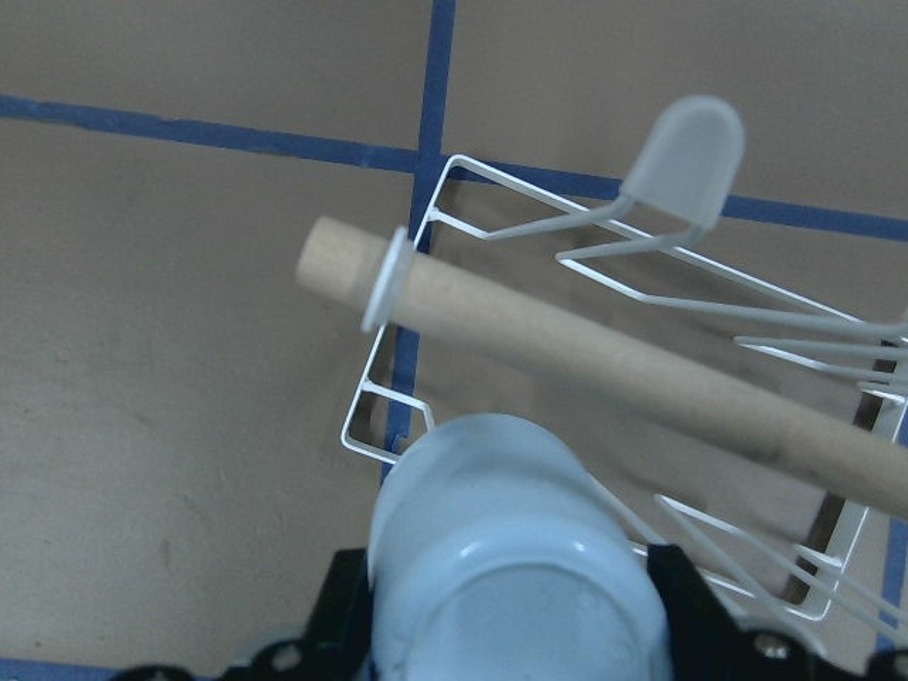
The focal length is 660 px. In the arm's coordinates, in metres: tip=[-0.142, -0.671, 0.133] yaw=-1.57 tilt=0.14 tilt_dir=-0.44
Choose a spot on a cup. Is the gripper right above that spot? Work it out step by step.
Cup: at (504, 545)
Where the gripper would land: (506, 582)
Gap right in the picture ~ -0.004 m
Gap up in the picture ~ 0.017 m
Picture right, in the arm's axes = (cos(yaw), sin(yaw)) = (cos(-1.57), sin(-1.57)) = (0.001, -1.000)
Picture up, in the arm's axes = (-sin(yaw), cos(yaw)) = (1.000, 0.001)
Move = gap right * picture right + gap up * picture up = -0.004 * (0.001, -1.000) + 0.017 * (1.000, 0.001) = (0.017, 0.004) m
New position = tip + move = (-0.142, -0.671) + (0.017, 0.004) = (-0.125, -0.667) m
Length of the move = sqrt(0.017**2 + 0.004**2) = 0.017 m
Lined up (within 0.02 m)? 0.017 < 0.02, so yes
